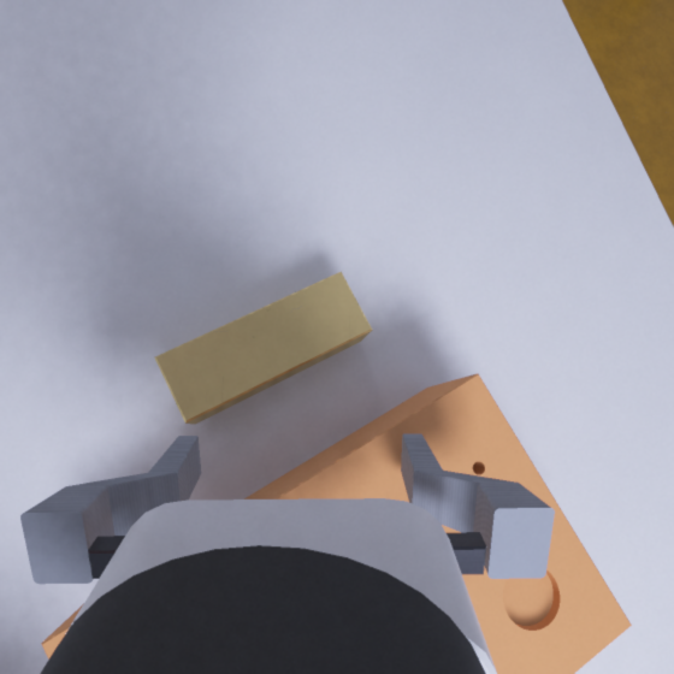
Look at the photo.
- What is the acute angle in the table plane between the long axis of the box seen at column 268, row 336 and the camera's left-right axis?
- About 28 deg.
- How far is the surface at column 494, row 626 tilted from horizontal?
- About 0 deg.
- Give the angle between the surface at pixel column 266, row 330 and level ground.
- About 0 deg.
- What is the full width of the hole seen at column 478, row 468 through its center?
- About 5 mm.
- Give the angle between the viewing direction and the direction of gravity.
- About 14 deg.
